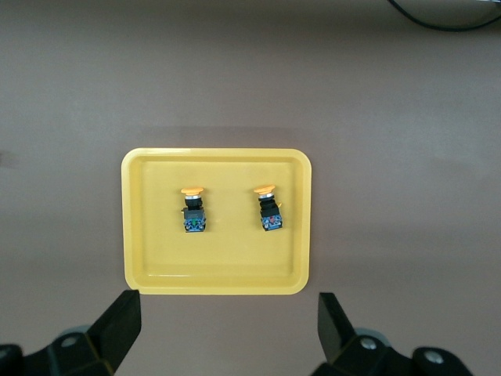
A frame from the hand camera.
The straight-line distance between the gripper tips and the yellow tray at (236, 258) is 16.5 in.
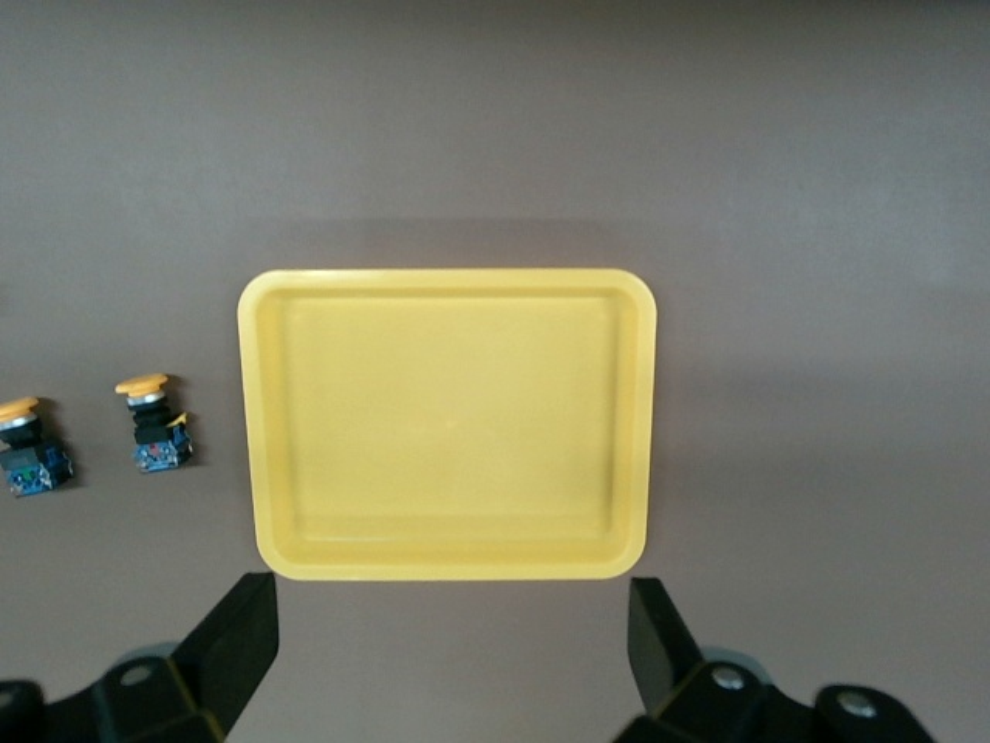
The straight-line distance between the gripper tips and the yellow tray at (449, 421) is 14.1 in.
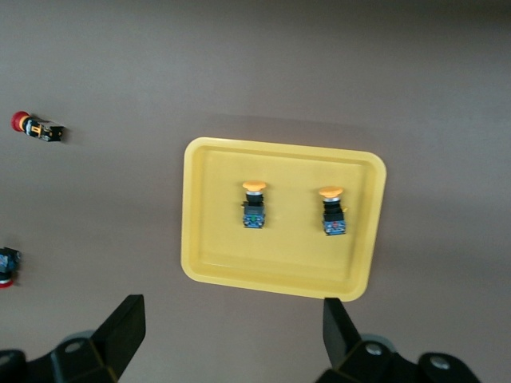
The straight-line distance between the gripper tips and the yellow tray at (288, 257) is 16.5 in.
